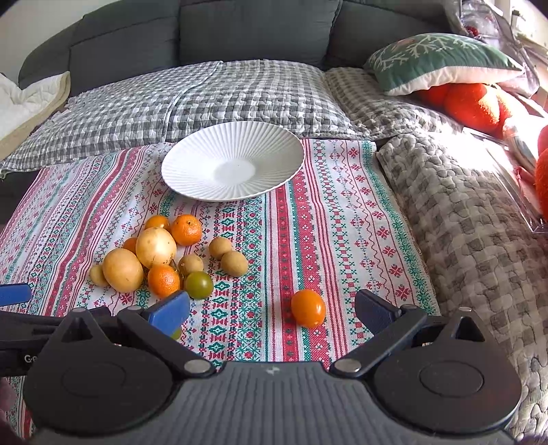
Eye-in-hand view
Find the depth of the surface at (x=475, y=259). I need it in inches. 8.3
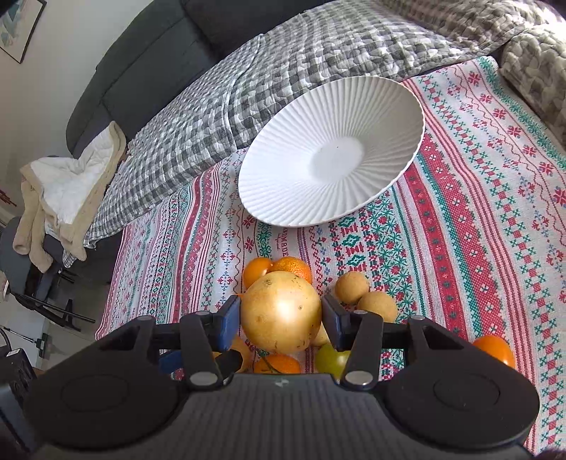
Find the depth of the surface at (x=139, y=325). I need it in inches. 3.2
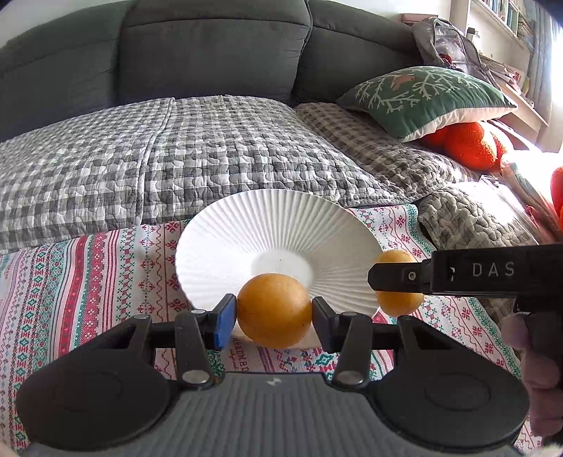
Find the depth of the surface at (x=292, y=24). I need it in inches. 23.1
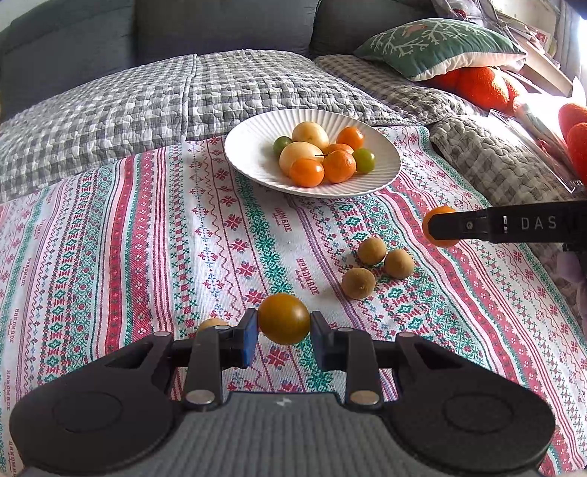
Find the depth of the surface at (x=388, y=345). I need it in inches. 3.8
